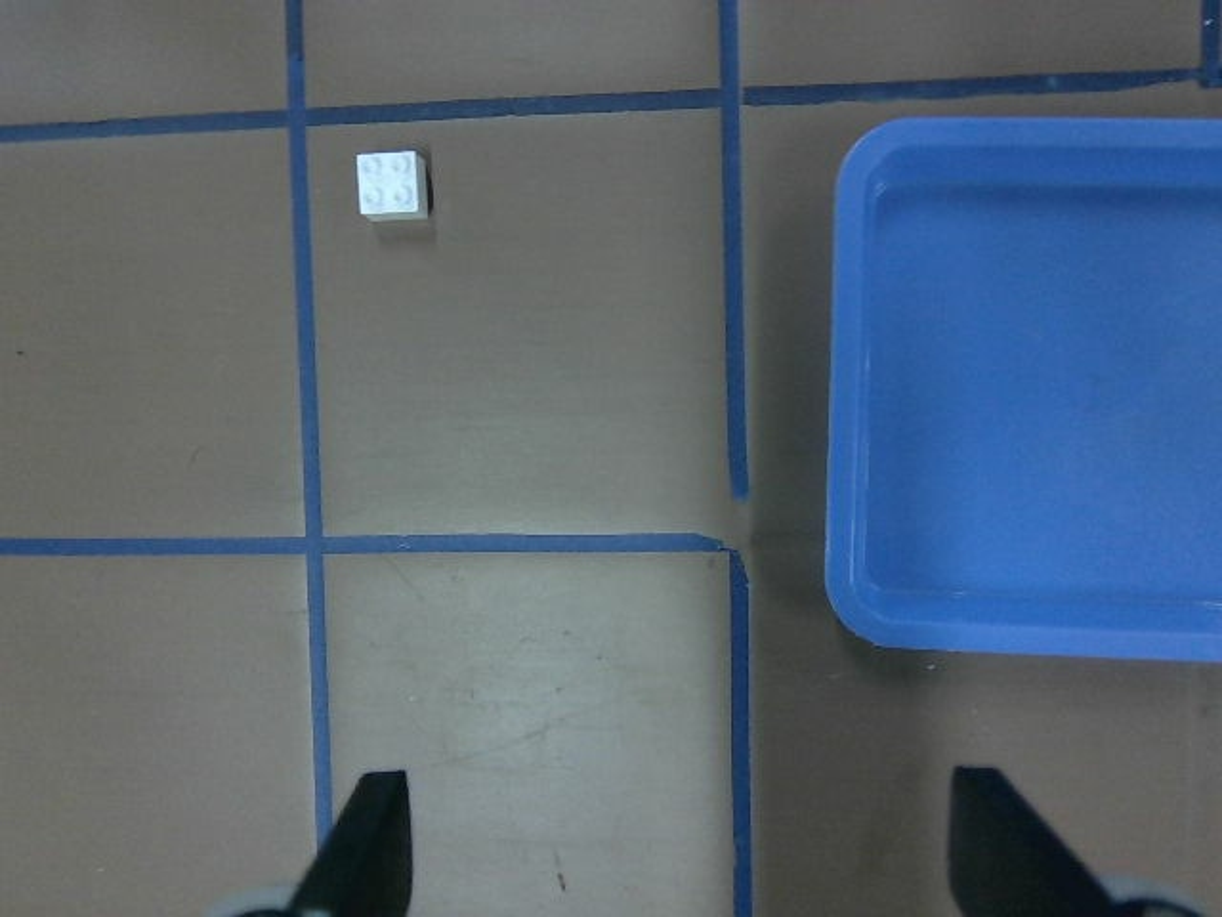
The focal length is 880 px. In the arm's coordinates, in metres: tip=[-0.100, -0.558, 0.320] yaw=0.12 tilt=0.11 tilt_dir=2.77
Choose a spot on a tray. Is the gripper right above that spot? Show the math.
Tray: pixel (1024, 463)
Going straight down, the gripper lands at: (696, 533)
Error right in the image ~ 0.173 m
Error up in the image ~ 0.038 m
Image right, in the arm's axes = (cos(yaw), sin(yaw)) = (cos(0.12), sin(0.12)) = (0.993, 0.120)
Image up, in the arm's axes = (-sin(yaw), cos(yaw)) = (-0.120, 0.993)
Move = error right * image right + error up * image up = 0.173 * (0.993, 0.120) + 0.038 * (-0.120, 0.993) = (0.167, 0.058) m
Target = tip + move = (-0.100, -0.558) + (0.167, 0.058) = (0.067, -0.500) m
Length of the move = sqrt(0.167**2 + 0.058**2) = 0.177 m
Lined up (within 0.02 m)? 0.177 >= 0.02, so no
